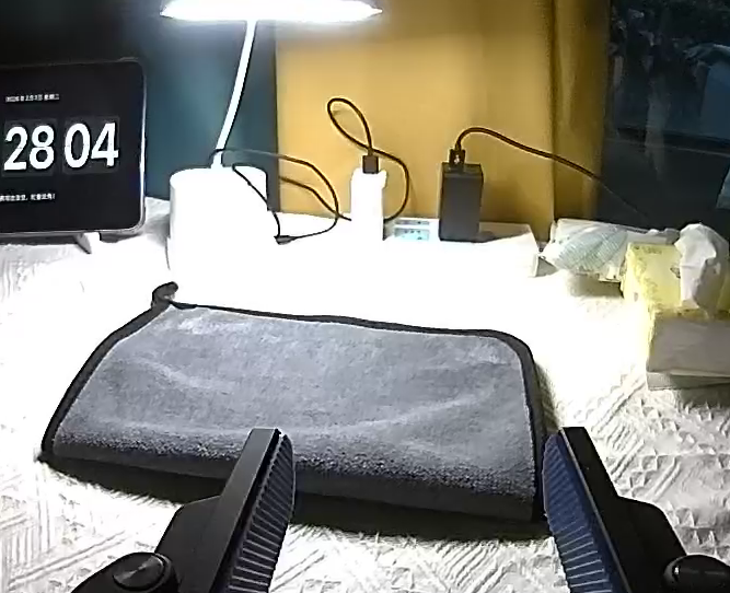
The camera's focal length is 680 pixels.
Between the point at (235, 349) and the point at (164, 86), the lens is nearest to the point at (235, 349).
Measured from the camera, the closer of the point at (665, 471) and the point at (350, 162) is the point at (665, 471).
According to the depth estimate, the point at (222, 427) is 40 centimeters from the camera.
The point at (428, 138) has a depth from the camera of 64 centimeters.
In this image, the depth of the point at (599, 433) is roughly 42 centimeters.
